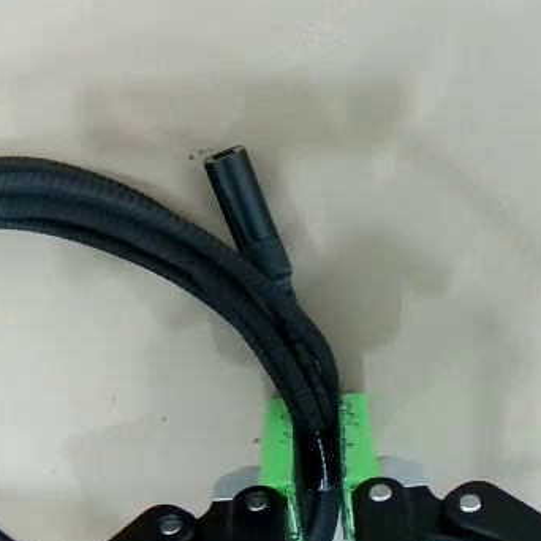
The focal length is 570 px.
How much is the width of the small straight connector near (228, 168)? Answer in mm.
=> Looks like 10 mm.
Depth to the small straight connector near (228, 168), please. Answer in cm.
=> About 12.7 cm from the camera.
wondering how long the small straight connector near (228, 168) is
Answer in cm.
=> I'd say 3.3 cm.
